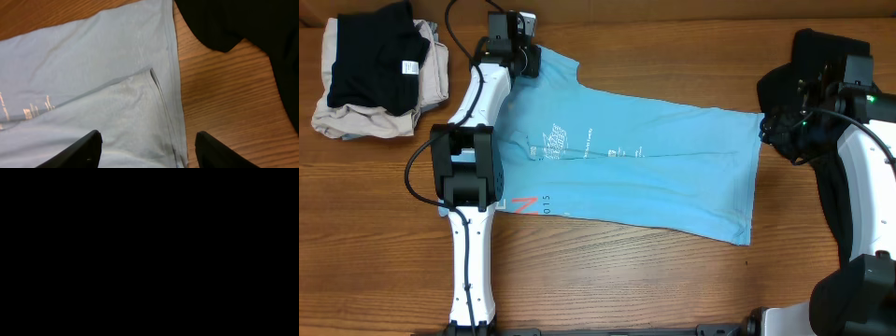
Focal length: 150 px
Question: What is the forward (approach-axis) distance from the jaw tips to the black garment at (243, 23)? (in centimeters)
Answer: 15.1

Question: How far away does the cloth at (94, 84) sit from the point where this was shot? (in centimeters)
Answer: 27.9

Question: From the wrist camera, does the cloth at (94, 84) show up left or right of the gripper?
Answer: left

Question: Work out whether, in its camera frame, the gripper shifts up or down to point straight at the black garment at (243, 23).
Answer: up

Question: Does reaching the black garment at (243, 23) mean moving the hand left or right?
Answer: right

